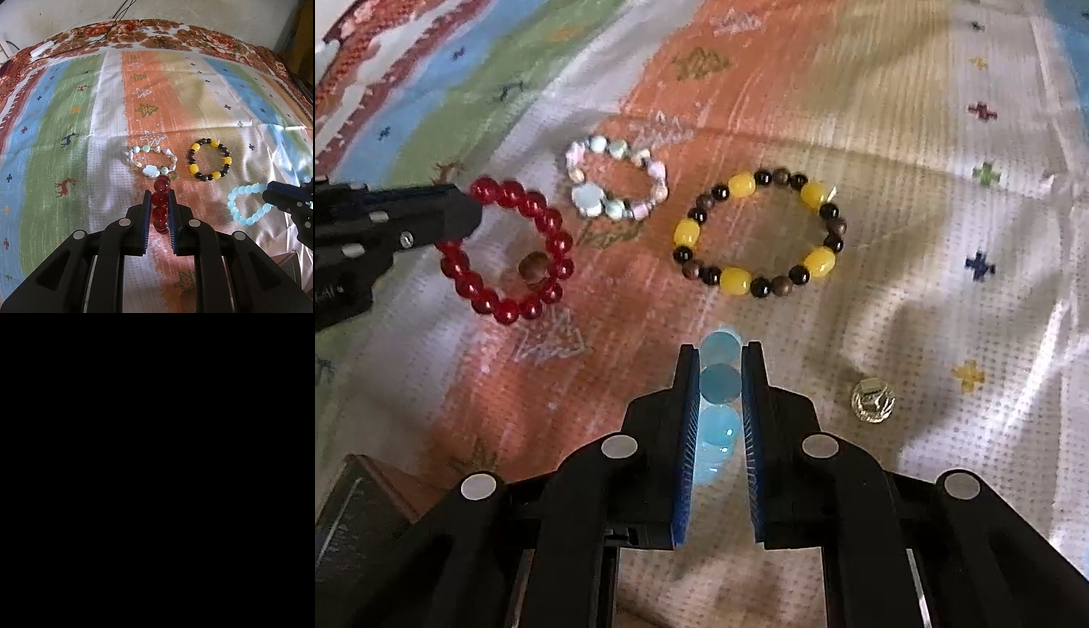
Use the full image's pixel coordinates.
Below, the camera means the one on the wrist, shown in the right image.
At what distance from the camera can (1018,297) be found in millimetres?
179

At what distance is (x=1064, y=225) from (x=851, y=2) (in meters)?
0.245

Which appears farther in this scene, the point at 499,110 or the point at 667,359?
the point at 499,110

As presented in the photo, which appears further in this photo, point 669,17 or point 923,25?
point 669,17

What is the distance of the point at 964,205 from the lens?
202 millimetres

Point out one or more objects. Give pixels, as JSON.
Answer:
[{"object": "small brown ring", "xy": [533, 268]}, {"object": "light blue bead bracelet", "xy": [719, 398]}, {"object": "gold ring", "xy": [871, 399]}, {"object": "dark wooden box", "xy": [351, 516]}]

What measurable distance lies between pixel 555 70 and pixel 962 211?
0.304m

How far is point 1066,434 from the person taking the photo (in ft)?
0.490

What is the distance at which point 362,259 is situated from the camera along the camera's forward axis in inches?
4.05

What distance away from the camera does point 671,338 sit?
206 millimetres

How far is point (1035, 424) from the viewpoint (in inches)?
6.14

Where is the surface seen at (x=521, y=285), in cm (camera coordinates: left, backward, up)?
(9.6, -22.8, 1.3)

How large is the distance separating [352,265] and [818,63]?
0.286 m

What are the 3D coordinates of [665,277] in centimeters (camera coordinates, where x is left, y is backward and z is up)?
(1.8, -21.8, 1.7)

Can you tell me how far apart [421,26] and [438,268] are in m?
0.434

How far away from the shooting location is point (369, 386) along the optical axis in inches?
8.25

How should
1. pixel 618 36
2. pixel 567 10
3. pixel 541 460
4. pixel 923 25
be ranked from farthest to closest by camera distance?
pixel 567 10, pixel 618 36, pixel 923 25, pixel 541 460

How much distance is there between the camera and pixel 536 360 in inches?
8.32
